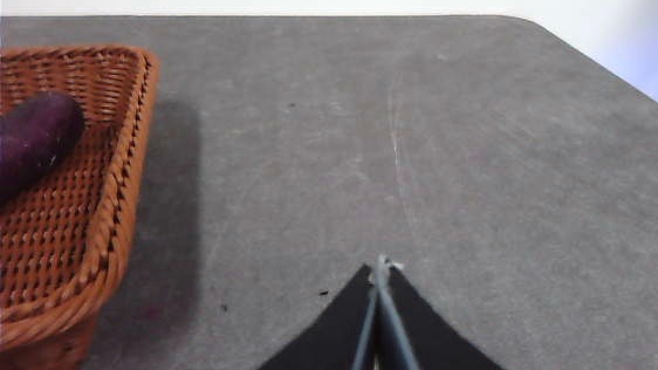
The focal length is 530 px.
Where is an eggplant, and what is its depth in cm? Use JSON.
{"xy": [40, 131], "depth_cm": 33.4}
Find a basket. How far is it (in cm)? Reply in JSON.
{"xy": [66, 231], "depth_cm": 31.0}
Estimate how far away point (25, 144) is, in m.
0.322
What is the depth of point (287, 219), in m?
0.354
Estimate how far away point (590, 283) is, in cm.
32.2
